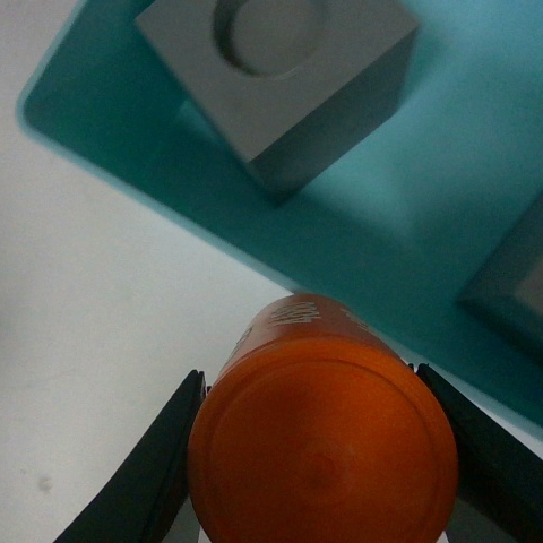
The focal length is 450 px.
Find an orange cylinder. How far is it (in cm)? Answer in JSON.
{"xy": [321, 447], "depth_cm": 7.3}
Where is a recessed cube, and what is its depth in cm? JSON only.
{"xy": [279, 74], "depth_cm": 19.8}
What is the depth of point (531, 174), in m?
0.248
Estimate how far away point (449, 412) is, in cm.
7.9
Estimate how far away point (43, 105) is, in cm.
19.5
